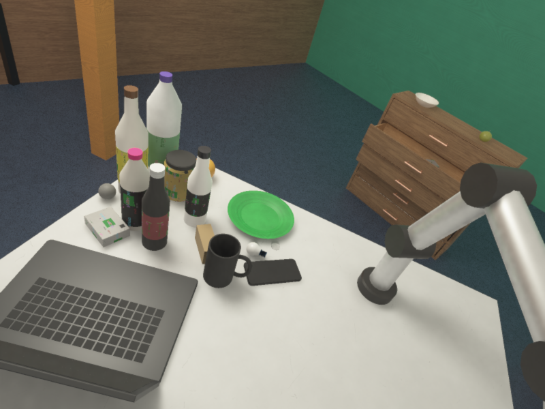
Q1. What is the distance between the camera and the jar located at (178,173)?
A1. Approximately 91.0 cm.

Q2. I'm trying to figure out if the surface at (255,346) or the surface at (154,159) is closer to the camera. Which?
A2. Looks like the surface at (255,346).

Q3. From where the camera is, is the surface at (177,295) the more distant one compared to the surface at (278,204)?
A3. no

